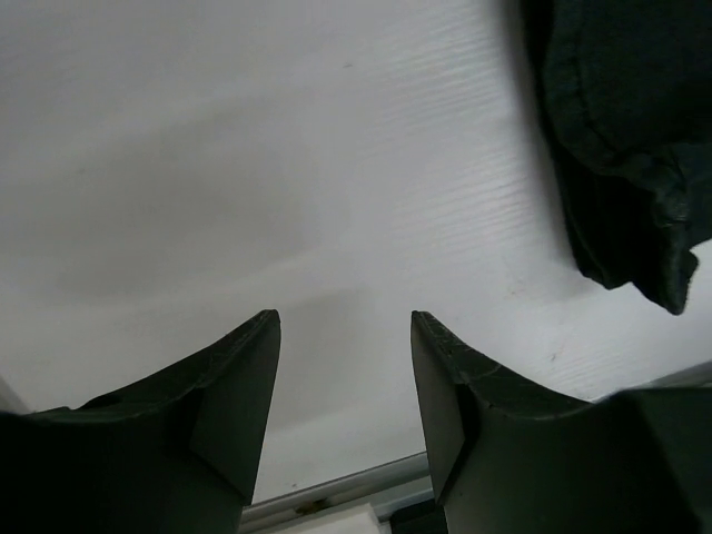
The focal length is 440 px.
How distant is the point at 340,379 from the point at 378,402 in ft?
0.088

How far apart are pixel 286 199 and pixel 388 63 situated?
6.5 centimetres

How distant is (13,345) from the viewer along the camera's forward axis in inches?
7.66

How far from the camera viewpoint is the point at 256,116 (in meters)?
0.166

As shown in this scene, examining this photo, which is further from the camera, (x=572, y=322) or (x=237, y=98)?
(x=572, y=322)

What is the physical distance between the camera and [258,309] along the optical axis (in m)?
0.200

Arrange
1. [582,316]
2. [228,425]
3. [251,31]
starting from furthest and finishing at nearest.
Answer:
1. [582,316]
2. [251,31]
3. [228,425]

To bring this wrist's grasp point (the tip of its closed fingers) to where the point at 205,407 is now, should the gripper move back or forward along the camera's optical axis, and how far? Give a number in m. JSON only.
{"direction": "back", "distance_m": 0.066}

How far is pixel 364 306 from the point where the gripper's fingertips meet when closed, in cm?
5.7

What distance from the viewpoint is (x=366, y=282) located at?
7.88 inches

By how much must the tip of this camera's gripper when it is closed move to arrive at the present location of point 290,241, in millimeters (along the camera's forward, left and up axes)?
(38, 24, 27)

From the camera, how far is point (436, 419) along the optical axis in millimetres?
103

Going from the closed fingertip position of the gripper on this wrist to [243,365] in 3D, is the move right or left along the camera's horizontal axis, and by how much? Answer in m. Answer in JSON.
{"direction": "left", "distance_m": 0.023}

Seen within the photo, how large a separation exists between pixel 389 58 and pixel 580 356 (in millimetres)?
185

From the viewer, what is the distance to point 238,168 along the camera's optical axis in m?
0.173

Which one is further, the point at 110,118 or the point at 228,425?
the point at 110,118

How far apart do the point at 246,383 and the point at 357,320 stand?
101 mm

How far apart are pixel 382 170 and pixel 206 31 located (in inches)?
3.17

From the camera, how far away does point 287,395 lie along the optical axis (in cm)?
22.2

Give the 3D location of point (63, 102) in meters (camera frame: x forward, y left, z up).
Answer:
(0.157, 0.107, 0.059)

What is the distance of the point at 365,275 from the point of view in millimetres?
198

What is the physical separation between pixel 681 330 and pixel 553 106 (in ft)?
0.529

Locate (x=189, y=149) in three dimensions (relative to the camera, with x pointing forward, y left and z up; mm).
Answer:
(168, 66, 45)

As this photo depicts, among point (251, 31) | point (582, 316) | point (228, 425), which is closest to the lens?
point (228, 425)

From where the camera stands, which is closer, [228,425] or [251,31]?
[228,425]

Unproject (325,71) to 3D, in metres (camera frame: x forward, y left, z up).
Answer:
(0.162, 0.013, 0.072)

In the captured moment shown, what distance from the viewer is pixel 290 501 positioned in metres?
0.258
